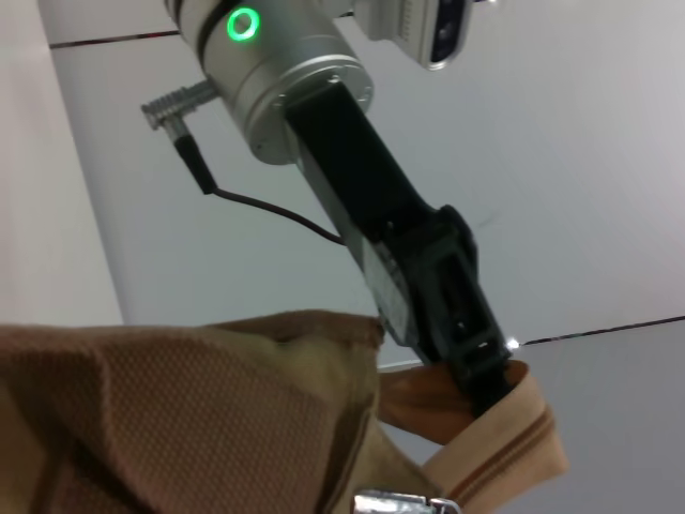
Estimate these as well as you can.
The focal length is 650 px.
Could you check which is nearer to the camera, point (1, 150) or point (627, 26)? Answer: point (1, 150)
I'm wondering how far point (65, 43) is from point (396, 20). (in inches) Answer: 20.1
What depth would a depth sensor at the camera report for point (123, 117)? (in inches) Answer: 27.7
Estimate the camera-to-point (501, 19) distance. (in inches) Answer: 26.3
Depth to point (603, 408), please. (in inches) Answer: 27.9
